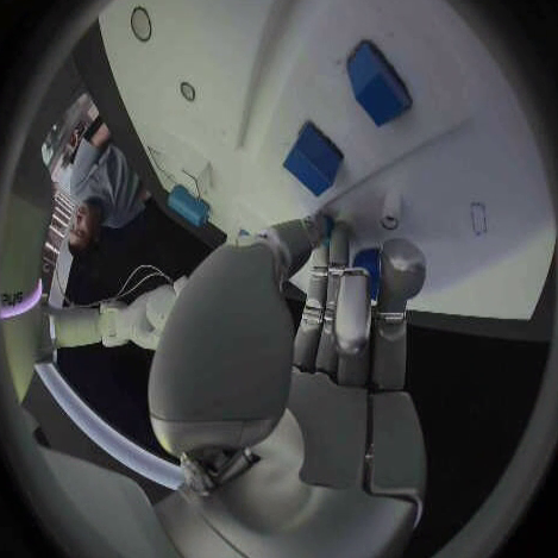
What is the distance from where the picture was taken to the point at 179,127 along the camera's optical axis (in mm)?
96

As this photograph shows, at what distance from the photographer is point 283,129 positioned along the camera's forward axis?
0.226ft

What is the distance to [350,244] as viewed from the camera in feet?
0.423

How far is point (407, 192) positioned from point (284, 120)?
0.223 feet

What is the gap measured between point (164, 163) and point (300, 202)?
14.8cm

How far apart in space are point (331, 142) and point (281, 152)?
33 millimetres

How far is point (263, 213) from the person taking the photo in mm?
158

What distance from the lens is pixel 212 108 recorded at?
0.232ft

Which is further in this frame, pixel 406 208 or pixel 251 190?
pixel 251 190

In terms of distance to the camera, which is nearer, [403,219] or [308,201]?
[403,219]

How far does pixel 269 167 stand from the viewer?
0.099 m

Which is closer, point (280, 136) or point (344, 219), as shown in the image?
point (280, 136)

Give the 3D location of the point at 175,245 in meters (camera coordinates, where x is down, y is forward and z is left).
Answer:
(-0.107, 0.562, 0.415)

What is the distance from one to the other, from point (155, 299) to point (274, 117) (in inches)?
12.88

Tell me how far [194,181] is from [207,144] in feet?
0.116

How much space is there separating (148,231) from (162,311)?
452 mm

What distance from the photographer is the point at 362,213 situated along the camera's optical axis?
0.305 ft

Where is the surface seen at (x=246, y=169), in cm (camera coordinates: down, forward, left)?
(-6.8, 11.3, 2.5)

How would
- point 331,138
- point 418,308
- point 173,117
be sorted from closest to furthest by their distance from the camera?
point 331,138
point 173,117
point 418,308

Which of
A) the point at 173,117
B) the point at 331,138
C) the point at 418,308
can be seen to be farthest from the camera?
the point at 418,308

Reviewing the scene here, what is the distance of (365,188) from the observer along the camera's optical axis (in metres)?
0.076

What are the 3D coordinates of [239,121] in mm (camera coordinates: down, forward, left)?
(-71, 73, 23)

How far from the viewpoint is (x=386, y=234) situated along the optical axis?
3.74 inches
